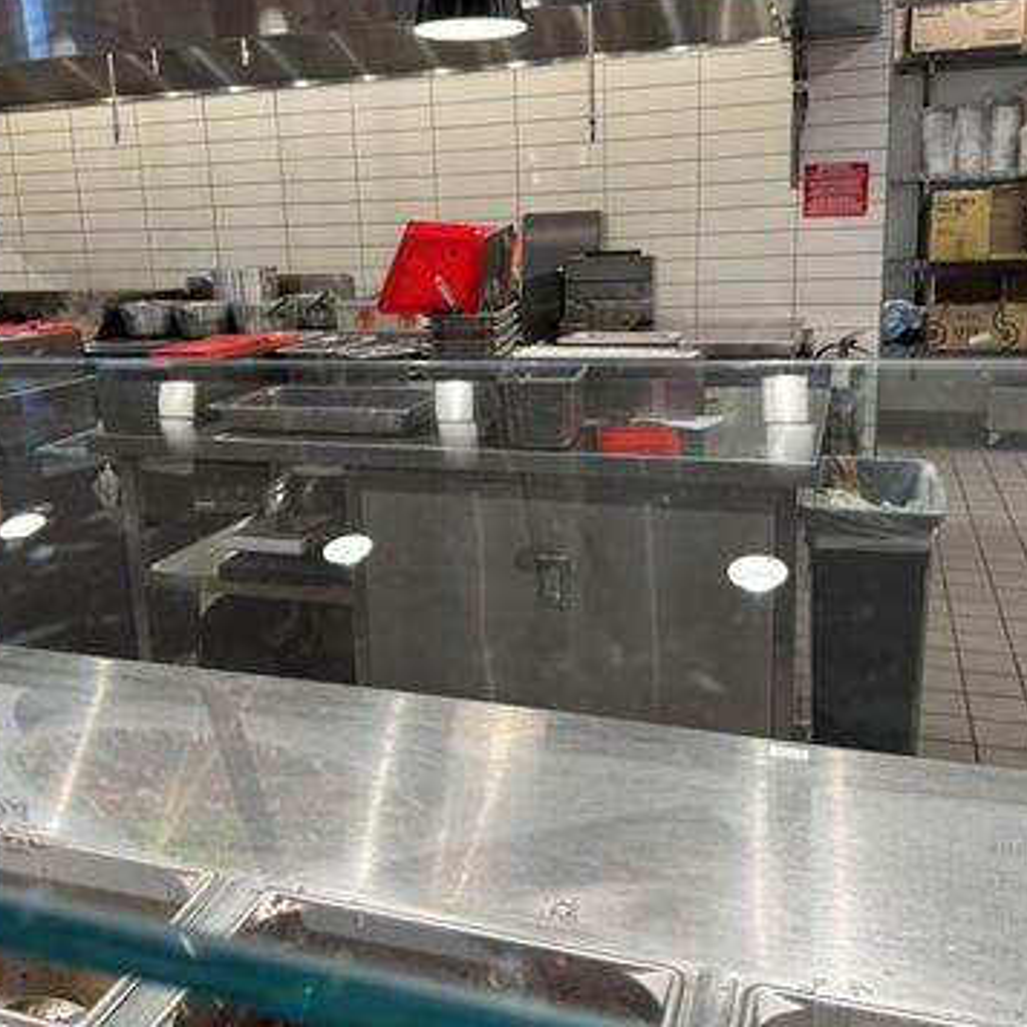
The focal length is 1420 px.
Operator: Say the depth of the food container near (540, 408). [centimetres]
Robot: 339.2cm
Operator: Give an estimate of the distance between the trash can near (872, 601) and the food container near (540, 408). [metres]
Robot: 0.885m
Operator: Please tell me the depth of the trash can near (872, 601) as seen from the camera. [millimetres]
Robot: 3254mm
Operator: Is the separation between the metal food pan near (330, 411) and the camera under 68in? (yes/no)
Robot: no
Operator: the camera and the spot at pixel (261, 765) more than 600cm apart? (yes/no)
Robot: no
